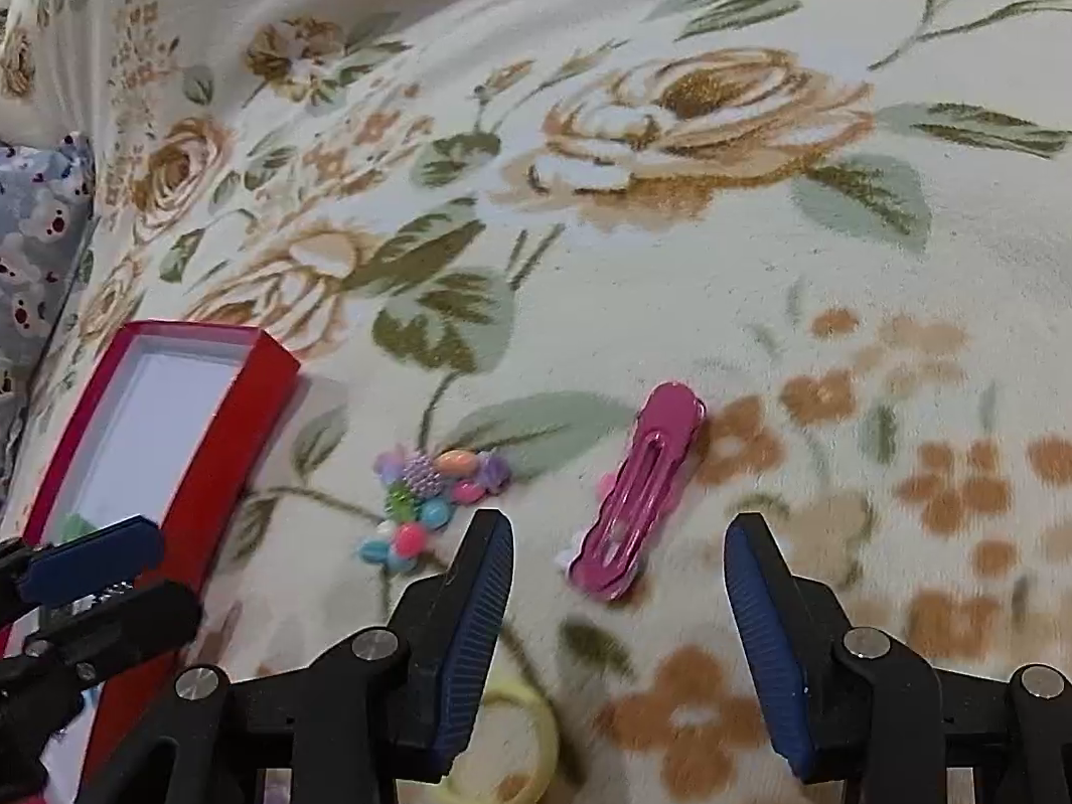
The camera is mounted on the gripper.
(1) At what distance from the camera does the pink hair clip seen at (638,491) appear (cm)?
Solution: ~15.9 cm.
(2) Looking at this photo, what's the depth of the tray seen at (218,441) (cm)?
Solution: ~21.7 cm.
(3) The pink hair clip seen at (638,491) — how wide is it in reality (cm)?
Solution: ~1.9 cm.
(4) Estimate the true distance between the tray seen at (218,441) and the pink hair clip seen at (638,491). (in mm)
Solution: ~178 mm.
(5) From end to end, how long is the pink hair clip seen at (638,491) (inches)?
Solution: ~2.3 in.
